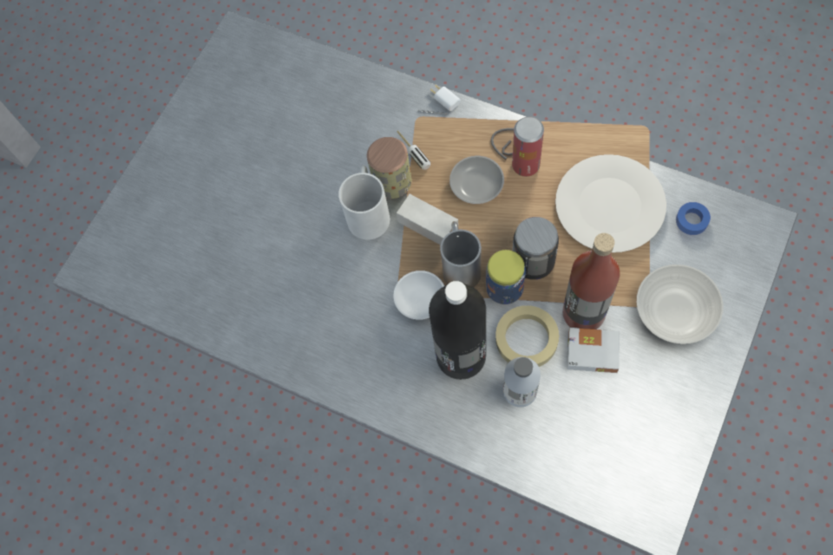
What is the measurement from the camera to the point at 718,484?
233.8cm

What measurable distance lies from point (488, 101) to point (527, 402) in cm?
147.2

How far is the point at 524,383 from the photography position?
1.469m

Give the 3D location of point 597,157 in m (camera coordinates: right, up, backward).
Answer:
(0.340, 0.226, -1.728)

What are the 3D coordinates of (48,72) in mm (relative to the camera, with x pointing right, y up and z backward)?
(-1190, 663, -2972)

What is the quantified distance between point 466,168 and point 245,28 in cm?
57.7

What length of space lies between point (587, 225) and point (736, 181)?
3.796 feet

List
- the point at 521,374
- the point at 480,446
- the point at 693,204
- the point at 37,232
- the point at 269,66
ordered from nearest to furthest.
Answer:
the point at 521,374, the point at 480,446, the point at 693,204, the point at 269,66, the point at 37,232

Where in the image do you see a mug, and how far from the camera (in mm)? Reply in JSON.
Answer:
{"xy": [362, 199], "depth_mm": 1729}

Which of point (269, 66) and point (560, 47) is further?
point (560, 47)

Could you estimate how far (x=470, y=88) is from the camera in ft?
9.313

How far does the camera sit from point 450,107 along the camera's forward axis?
1.792m

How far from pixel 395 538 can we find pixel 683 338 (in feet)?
3.528

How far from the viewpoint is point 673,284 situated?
5.340 feet

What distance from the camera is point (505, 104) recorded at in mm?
2808

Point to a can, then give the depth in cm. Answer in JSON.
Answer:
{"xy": [528, 146], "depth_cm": 163.1}

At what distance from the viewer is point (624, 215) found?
5.549ft

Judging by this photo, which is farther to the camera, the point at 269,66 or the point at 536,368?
the point at 269,66

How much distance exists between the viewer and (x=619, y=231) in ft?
5.513
